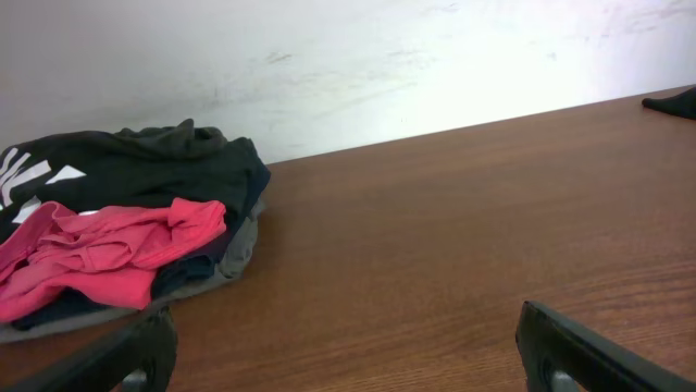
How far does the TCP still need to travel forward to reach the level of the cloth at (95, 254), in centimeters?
17.4 cm
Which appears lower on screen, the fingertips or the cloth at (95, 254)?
the fingertips
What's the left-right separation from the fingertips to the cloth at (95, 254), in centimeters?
left by 21.5 cm
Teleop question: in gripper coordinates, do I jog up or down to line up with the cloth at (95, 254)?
down
